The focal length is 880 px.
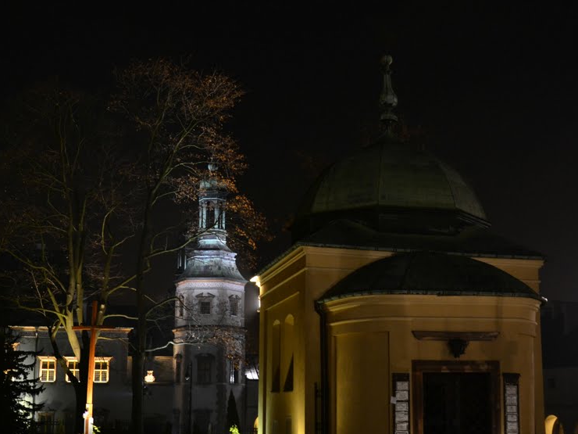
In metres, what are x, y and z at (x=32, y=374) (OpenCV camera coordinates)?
(-18.72, 11.47, 65.23)

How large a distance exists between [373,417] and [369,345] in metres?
1.71

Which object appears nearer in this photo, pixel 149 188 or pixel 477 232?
pixel 477 232

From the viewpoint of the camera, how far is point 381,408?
20776 mm

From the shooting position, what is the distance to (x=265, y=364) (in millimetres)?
27126

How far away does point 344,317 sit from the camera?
21774 millimetres

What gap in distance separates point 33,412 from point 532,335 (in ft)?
120

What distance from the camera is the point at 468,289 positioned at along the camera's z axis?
20.8 meters

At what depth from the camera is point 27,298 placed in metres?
33.8

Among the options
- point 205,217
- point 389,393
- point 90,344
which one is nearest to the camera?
point 389,393

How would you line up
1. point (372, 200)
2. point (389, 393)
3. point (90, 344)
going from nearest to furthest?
point (389, 393) < point (372, 200) < point (90, 344)

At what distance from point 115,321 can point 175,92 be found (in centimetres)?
3886

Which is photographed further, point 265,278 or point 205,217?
point 205,217

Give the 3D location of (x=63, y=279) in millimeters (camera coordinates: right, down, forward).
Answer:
(-14271, 3967, 56626)

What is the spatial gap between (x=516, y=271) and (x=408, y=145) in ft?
17.2

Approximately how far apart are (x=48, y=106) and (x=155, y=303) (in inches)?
345

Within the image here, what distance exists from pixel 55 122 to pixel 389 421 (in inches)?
725

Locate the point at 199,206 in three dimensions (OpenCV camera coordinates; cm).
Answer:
(-370, -45, 3683)

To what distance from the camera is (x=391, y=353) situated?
2072 centimetres

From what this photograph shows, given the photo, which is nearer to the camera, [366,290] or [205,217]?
[366,290]

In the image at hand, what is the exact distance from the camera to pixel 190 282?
239 feet

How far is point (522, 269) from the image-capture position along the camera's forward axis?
970 inches

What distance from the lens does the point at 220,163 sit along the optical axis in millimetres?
32932
